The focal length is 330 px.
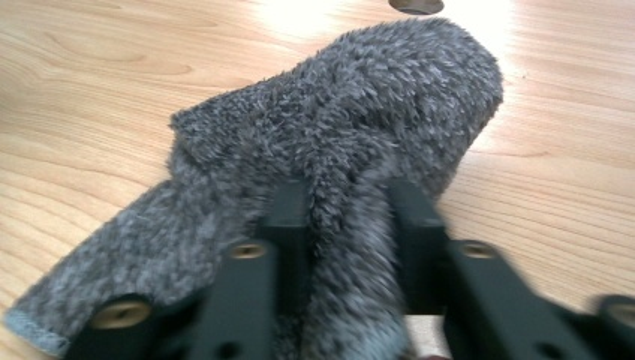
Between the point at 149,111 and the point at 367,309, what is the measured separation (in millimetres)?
187

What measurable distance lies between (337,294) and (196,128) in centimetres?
11.5

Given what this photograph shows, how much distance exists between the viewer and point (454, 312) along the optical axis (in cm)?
6.5

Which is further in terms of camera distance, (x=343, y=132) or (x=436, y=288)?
(x=343, y=132)

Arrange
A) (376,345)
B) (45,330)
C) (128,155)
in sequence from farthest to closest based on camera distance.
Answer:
(128,155) → (45,330) → (376,345)

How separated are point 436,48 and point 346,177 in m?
0.065

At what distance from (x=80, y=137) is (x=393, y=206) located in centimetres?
19.2

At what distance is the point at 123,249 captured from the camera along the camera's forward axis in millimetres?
116

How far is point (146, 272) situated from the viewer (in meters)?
0.109

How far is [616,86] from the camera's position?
0.707 feet

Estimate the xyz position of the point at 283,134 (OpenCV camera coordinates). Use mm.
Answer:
(-12, -16, 119)

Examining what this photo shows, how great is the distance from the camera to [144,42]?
0.825 feet

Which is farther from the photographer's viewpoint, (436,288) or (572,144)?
(572,144)

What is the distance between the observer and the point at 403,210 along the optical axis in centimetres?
7.9

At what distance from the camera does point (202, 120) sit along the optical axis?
0.157 meters

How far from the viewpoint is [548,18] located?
273 mm

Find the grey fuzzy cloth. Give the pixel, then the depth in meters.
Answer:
[330,164], 0.096 meters

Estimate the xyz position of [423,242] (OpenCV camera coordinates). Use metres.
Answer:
(0.024, 0.014, 0.075)
